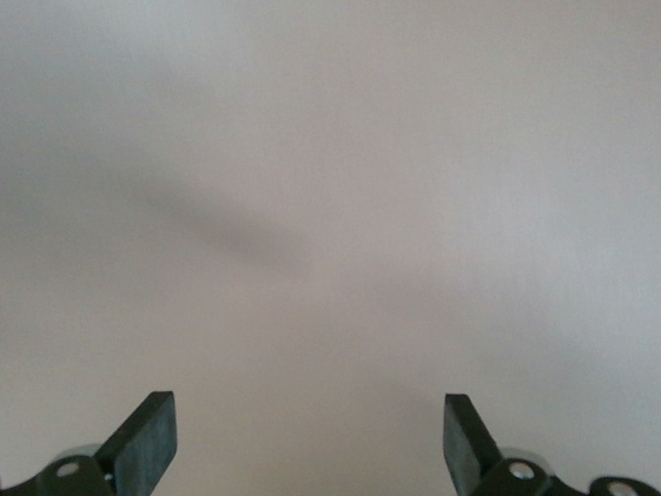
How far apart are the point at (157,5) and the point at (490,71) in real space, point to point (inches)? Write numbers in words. Eight inches.
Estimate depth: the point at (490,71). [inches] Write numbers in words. Eleven inches.
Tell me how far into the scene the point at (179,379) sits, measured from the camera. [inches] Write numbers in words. Thirteen inches.
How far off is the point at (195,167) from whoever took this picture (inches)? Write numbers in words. Twelve inches.
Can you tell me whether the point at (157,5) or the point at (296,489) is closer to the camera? The point at (157,5).
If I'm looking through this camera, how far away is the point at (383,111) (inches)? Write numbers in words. Eleven inches.
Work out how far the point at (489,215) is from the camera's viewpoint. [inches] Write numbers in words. Twelve inches.
